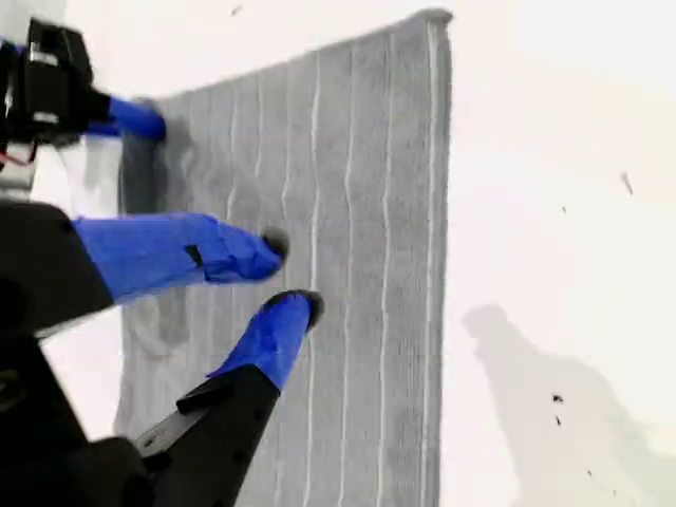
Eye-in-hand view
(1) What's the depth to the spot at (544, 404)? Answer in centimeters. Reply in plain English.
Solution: The z-distance from the camera to the spot at (544, 404) is 19.7 centimeters.
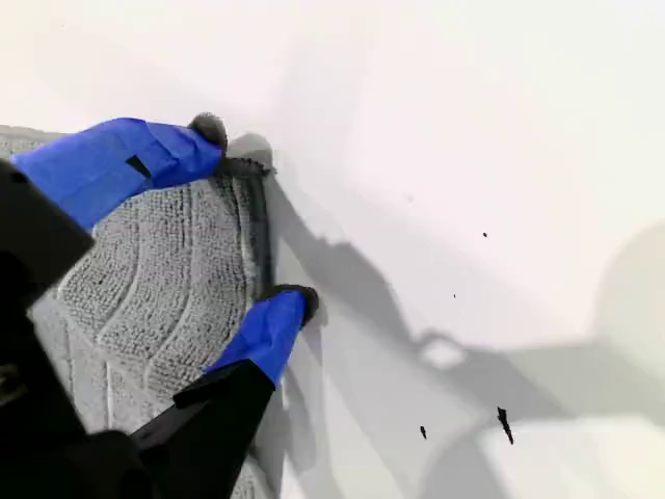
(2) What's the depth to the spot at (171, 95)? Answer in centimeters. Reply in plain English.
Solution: The z-distance from the camera to the spot at (171, 95) is 14.5 centimeters.
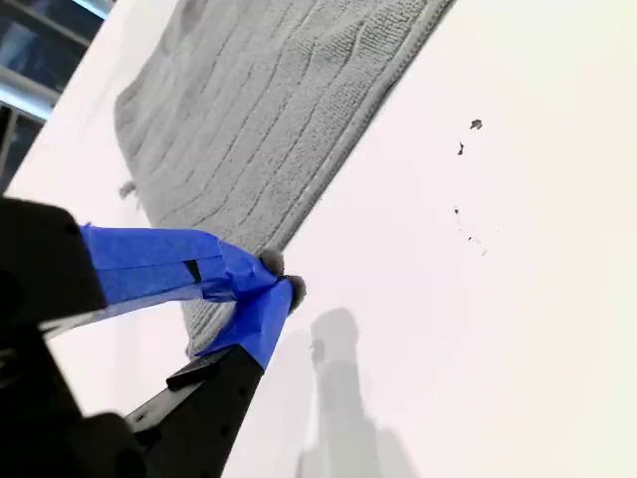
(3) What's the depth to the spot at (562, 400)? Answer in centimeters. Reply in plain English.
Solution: The z-distance from the camera to the spot at (562, 400) is 10.0 centimeters.
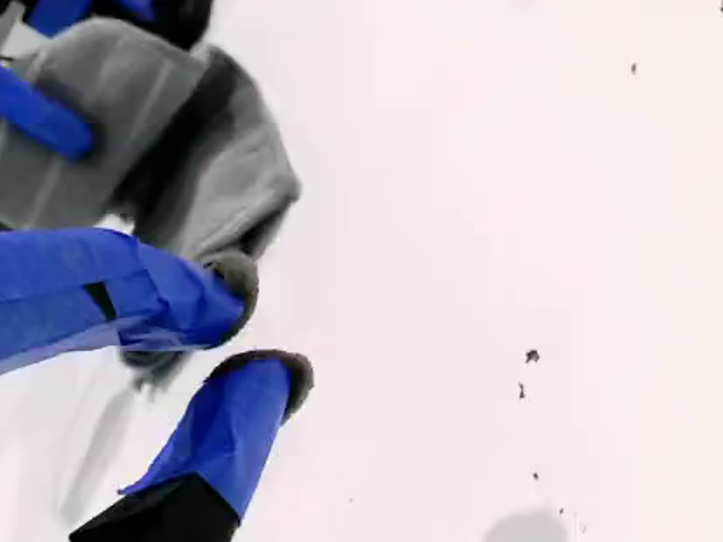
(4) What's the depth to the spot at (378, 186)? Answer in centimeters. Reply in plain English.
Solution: The z-distance from the camera to the spot at (378, 186) is 27.4 centimeters.
